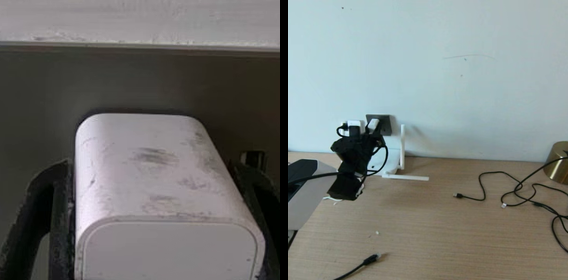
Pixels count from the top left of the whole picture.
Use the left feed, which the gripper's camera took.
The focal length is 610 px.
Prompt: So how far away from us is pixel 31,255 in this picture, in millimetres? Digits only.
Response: 103

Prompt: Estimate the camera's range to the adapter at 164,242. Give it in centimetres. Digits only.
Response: 9.4

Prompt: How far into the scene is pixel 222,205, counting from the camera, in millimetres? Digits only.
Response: 98

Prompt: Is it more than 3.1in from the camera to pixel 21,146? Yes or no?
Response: Yes.

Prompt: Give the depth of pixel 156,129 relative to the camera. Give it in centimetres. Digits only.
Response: 12.7

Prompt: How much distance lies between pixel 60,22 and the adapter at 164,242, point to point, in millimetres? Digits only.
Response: 66

